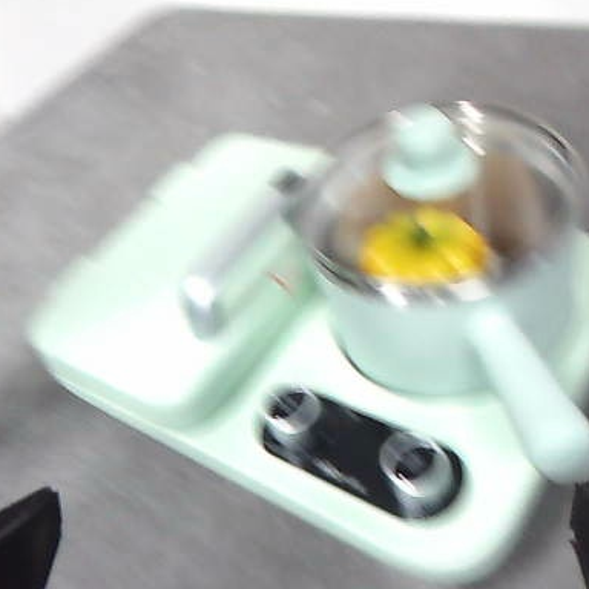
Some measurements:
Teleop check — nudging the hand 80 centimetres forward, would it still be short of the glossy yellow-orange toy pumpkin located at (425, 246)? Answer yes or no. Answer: No.
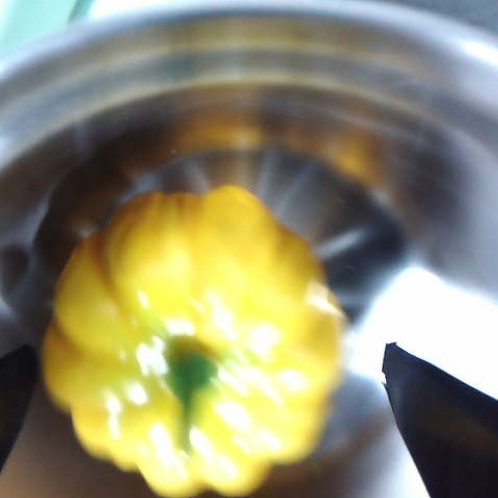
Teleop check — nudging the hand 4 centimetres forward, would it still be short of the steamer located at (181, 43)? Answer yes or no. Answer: Yes.
